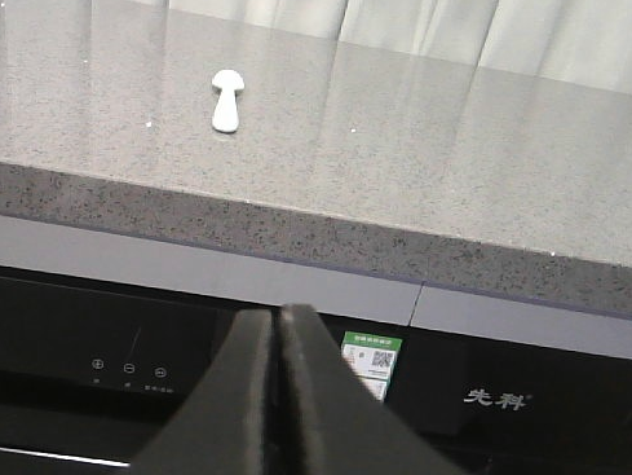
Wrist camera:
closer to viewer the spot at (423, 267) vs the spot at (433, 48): spot at (423, 267)
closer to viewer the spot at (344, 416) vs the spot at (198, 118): spot at (344, 416)
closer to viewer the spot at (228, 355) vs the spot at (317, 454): spot at (317, 454)
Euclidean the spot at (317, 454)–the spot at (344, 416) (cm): 0.7
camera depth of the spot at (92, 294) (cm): 46.8
